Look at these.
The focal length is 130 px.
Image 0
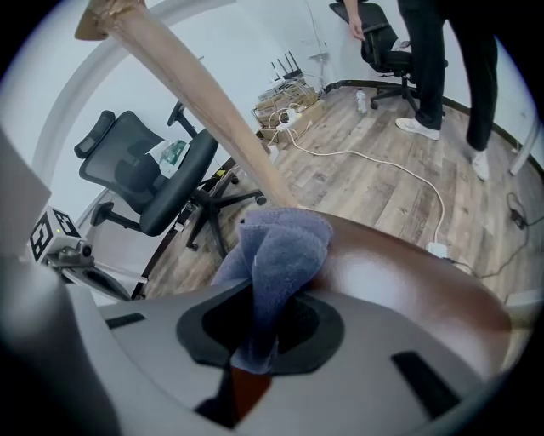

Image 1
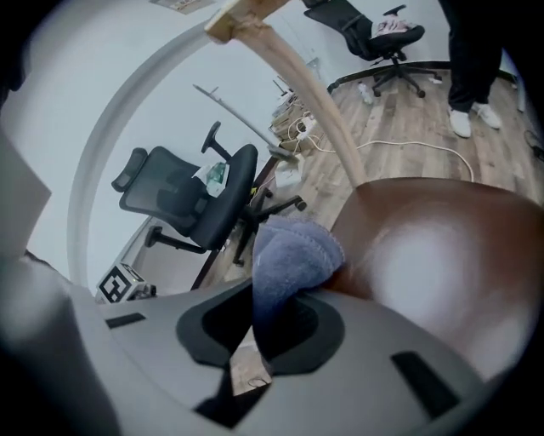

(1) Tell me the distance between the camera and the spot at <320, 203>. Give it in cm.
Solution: 70.0 cm
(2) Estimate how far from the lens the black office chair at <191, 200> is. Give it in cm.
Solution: 81.9 cm
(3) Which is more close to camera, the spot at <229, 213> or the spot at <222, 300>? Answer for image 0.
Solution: the spot at <222, 300>
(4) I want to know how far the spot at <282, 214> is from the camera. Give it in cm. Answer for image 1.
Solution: 88.5 cm
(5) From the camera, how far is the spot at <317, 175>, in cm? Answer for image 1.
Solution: 80.0 cm
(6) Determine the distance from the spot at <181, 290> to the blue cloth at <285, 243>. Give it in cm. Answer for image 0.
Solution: 109.7 cm
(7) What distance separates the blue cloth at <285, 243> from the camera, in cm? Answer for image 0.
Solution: 8.4 cm
